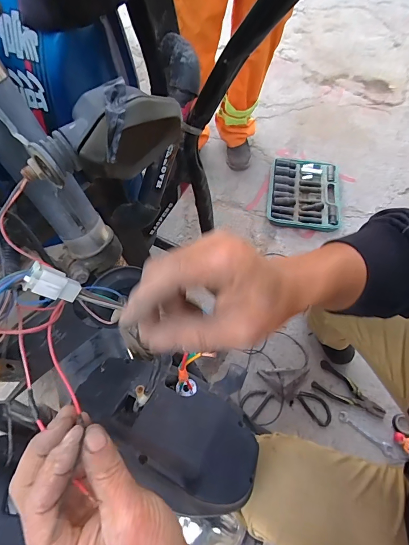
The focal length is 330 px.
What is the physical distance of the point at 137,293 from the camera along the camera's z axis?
0.20 meters

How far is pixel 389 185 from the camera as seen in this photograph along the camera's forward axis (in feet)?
4.07

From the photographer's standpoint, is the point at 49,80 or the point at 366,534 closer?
the point at 366,534

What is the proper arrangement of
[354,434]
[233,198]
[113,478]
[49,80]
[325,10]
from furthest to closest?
1. [325,10]
2. [233,198]
3. [354,434]
4. [49,80]
5. [113,478]

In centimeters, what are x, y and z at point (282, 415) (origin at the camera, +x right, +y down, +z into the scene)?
(20.3, 37.2, 85.2)

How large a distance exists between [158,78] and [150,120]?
0.36m

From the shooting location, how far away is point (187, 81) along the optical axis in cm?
46.4

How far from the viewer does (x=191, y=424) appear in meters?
0.34

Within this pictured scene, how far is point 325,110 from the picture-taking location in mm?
1443

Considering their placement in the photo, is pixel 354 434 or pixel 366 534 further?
pixel 354 434

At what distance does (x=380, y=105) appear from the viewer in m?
1.45

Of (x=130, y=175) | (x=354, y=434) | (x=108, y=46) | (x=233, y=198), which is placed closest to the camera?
(x=130, y=175)

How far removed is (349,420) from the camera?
845 millimetres

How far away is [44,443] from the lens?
0.22 metres

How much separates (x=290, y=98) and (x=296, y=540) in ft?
5.18

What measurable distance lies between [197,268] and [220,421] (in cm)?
21.1

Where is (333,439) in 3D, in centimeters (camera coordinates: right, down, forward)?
(32.6, 42.2, 82.9)

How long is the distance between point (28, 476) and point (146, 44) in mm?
544

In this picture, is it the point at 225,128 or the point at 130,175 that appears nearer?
the point at 130,175

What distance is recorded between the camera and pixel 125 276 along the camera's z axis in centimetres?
31.3

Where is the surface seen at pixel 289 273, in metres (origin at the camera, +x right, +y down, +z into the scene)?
(0.069, 0.001, 0.266)

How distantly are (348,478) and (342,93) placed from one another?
1.58 m

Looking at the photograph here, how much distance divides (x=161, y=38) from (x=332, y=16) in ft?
5.94
